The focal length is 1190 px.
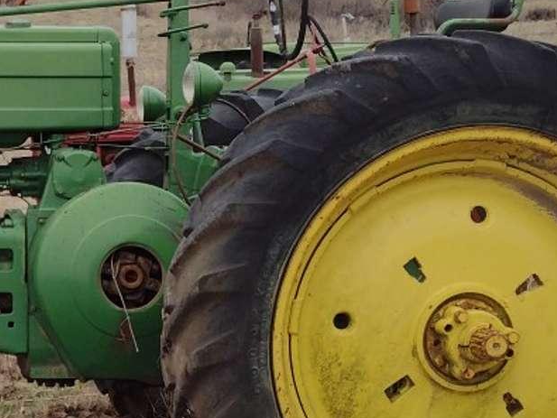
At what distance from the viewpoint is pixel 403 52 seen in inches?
110

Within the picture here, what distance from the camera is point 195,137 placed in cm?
409

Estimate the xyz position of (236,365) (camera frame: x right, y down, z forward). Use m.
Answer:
(-0.09, 0.34, 2.59)

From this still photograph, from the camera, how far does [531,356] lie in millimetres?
2951

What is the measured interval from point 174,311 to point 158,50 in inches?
1042

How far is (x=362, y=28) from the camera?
84.3ft

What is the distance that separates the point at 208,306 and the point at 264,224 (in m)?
0.22

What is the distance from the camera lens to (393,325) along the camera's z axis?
285 centimetres

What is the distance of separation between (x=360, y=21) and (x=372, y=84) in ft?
74.9

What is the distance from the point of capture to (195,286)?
102 inches

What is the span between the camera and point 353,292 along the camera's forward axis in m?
2.81

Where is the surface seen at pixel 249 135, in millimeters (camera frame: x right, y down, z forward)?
(-69, -162, 2716)

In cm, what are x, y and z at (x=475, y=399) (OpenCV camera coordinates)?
(46, 45, 290)

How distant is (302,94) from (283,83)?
327 cm

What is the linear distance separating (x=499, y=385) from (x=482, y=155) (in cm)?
54

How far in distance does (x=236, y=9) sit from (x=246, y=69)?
81.5 feet

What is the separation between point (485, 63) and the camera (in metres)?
2.79

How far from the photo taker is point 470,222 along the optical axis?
293 cm
